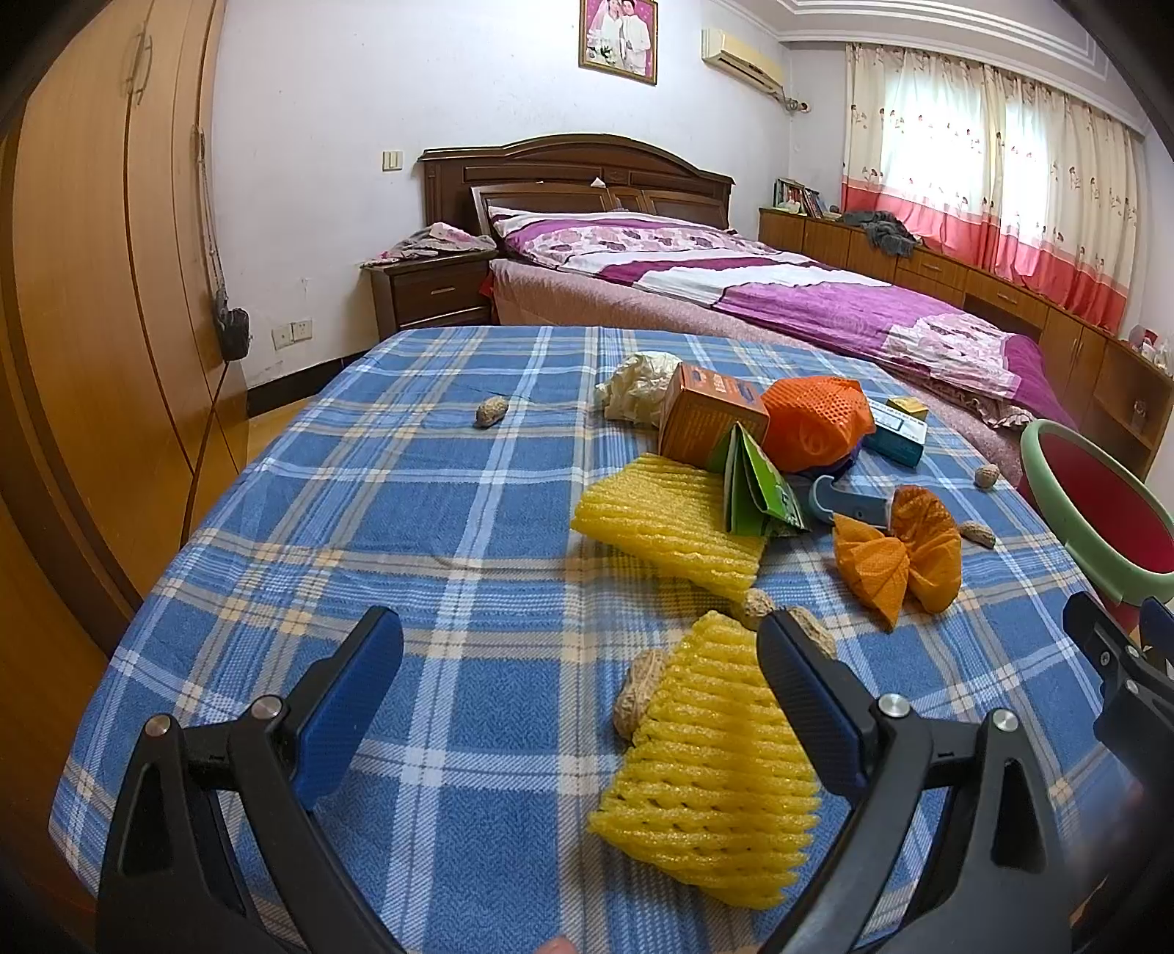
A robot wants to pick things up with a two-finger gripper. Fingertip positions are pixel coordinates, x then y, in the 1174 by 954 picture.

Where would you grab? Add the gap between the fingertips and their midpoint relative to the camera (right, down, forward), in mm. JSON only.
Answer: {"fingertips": [[466, 430], [518, 404]], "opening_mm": 46, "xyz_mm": [-57, -45, 285]}

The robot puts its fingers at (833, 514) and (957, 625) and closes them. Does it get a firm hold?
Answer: No

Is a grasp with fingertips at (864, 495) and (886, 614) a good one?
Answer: No

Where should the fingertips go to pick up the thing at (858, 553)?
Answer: [[815, 542], [963, 588]]

